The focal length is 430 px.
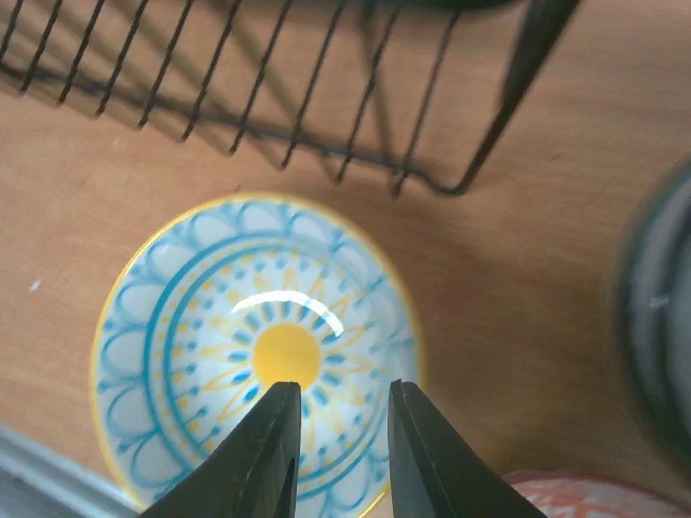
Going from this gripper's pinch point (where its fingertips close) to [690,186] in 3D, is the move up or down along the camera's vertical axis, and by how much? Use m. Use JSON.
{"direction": "up", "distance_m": 0.051}

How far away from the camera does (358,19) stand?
0.710 feet

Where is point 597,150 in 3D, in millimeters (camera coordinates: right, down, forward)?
(111, -46, 183)

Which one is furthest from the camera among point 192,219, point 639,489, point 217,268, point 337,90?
point 337,90

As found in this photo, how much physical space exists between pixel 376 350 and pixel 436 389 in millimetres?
36

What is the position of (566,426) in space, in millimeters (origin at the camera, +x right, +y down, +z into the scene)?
(90, 69, 170)

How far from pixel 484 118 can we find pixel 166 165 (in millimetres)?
164

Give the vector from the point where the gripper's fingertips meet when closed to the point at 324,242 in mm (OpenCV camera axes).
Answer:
(-7, -39, 60)

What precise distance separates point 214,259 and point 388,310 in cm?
7.7

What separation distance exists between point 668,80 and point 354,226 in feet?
0.49

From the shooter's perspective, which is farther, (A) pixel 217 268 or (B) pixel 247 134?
(B) pixel 247 134

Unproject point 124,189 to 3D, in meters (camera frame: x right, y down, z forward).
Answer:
(-0.119, -0.036, 0.230)

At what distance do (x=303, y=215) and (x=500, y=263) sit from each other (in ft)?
0.30

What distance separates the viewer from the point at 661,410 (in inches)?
4.02

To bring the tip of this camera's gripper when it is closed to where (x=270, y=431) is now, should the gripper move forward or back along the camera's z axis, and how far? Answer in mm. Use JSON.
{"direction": "back", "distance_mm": 27}

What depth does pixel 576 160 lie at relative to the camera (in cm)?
18.4

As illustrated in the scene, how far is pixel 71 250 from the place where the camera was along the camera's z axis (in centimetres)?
23.2

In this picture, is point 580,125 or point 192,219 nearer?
point 192,219

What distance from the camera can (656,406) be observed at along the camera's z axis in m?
0.10

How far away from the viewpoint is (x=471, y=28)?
0.20 metres

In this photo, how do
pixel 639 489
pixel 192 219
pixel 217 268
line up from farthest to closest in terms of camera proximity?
pixel 217 268 → pixel 192 219 → pixel 639 489

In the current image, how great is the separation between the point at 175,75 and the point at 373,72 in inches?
4.40

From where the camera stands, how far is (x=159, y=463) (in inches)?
6.12

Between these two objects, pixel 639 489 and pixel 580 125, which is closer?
pixel 639 489

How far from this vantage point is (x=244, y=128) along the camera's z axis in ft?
0.71

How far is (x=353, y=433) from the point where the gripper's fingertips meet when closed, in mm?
79

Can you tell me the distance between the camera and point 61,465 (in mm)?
214
